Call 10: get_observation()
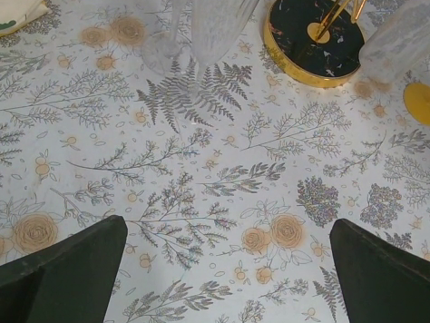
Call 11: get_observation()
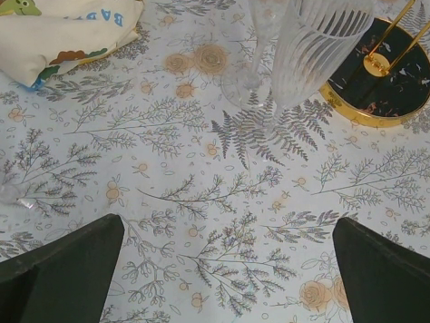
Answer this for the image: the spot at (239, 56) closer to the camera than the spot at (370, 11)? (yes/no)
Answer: No
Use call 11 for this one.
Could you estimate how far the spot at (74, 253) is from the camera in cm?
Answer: About 10.8 centimeters from the camera.
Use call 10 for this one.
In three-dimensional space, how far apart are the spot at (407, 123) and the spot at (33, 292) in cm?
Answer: Around 53.8 centimeters.
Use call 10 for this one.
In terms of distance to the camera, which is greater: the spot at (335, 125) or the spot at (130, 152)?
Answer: The more distant is the spot at (335, 125).
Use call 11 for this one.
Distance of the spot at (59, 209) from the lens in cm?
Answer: 36.4 centimeters, roughly.
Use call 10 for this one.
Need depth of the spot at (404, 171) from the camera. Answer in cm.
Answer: About 46.8 centimeters from the camera.
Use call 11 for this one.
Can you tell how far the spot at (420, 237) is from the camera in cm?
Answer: The camera is 38.1 centimeters from the spot at (420, 237).
